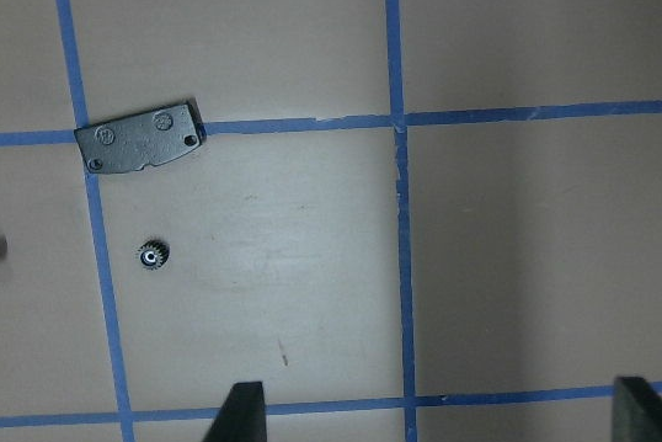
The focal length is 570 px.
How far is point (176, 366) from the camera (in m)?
0.475
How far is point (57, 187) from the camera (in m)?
0.443
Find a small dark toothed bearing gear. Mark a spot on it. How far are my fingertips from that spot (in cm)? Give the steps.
Where the fingertips would meet: at (435, 390), depth ≈ 16.0 cm
Small dark toothed bearing gear: at (154, 254), depth ≈ 44.6 cm
Ahead = object depth − fingertip depth = 44.6 − 16.0 = 28.6 cm
Right of the fingertips ≈ -19.7 cm
Down from the fingertips ≈ -0.4 cm
Distance = √(ahead² + right² + down²) = √(28.6² + (-19.7)² + (-0.4)²) = 34.7 cm
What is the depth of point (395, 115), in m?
0.437
